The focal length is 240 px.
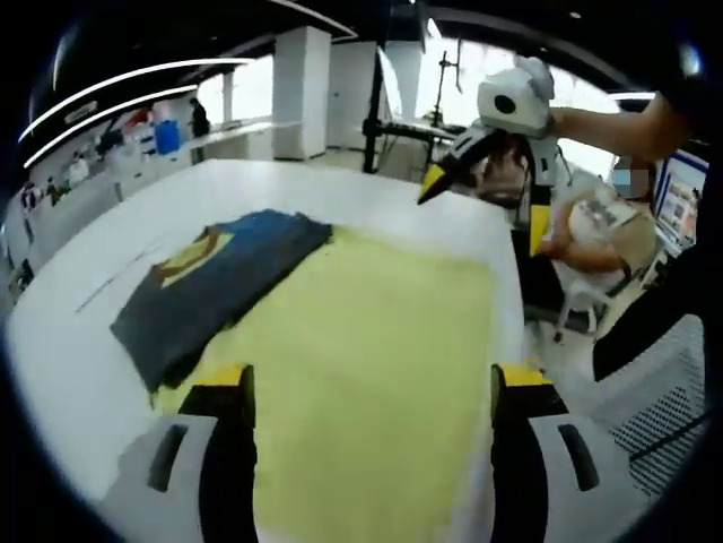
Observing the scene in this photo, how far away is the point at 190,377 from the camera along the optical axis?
0.14 m

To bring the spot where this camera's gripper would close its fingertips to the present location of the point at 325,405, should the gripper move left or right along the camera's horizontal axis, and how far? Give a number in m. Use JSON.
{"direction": "left", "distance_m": 0.031}

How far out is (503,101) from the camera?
16.2cm

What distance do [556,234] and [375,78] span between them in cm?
84.9

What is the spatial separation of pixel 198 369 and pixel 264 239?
0.683 feet

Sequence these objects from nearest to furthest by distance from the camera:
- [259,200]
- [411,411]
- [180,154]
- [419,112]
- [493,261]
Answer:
[411,411], [493,261], [259,200], [180,154], [419,112]

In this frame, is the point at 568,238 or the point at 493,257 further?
the point at 568,238

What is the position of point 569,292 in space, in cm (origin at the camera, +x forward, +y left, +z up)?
(59.2, -65.7, -8.8)

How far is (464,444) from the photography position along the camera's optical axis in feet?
0.42

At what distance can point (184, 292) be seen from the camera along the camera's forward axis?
8.60 inches

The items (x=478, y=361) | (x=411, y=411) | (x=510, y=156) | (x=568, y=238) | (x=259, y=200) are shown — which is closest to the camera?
(x=411, y=411)

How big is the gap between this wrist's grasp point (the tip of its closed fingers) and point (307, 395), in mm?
72

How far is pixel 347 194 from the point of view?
485mm

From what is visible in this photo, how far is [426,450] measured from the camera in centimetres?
12.7

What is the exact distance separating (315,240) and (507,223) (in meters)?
0.39

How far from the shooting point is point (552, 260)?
0.70 meters

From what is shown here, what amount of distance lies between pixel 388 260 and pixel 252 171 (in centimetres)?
58.2

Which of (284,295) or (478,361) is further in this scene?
(284,295)

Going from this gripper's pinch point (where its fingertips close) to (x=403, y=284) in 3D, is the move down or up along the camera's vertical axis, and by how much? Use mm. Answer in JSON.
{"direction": "up", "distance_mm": 29}

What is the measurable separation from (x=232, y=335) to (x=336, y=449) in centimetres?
13.6

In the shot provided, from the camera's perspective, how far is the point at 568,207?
0.73 metres

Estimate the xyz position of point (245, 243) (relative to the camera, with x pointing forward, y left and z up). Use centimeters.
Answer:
(30.6, 17.9, 3.1)

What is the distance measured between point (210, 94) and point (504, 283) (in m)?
6.70

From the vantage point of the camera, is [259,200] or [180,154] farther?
[180,154]

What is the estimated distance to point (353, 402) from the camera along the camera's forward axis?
157 mm

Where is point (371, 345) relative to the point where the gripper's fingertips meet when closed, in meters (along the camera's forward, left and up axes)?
(0.076, -0.002, -0.019)

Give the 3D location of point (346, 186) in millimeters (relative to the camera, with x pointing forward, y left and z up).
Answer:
(529, 59, 183)
